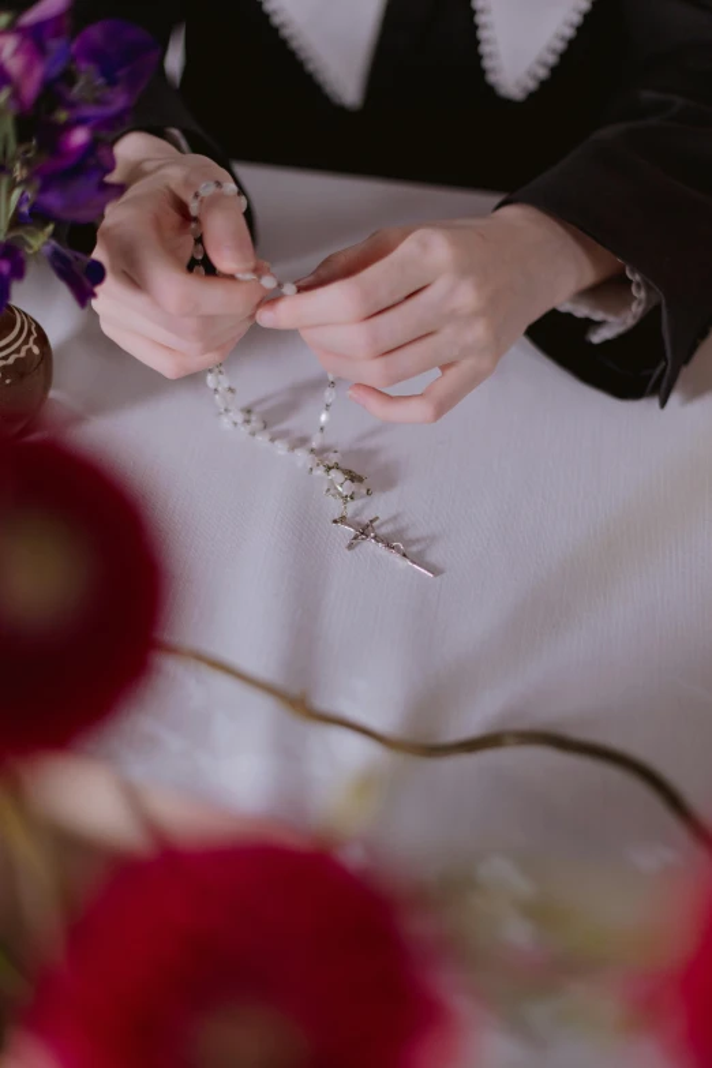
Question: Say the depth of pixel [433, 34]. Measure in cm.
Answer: 64.7 cm

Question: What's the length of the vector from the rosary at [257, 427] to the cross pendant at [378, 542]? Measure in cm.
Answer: 7.5 cm

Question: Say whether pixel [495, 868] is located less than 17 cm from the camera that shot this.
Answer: no

